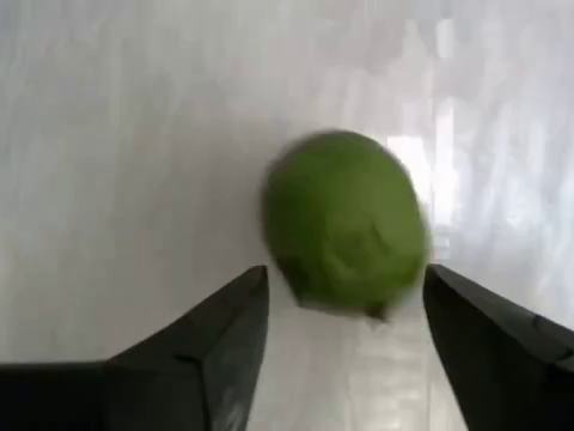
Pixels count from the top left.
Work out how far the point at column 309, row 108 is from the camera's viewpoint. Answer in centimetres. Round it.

14

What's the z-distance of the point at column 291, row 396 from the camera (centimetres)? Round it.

15

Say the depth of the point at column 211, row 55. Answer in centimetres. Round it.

14

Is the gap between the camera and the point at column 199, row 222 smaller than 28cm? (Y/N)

Y

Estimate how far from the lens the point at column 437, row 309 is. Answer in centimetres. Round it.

9

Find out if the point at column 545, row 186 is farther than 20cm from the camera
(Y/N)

N

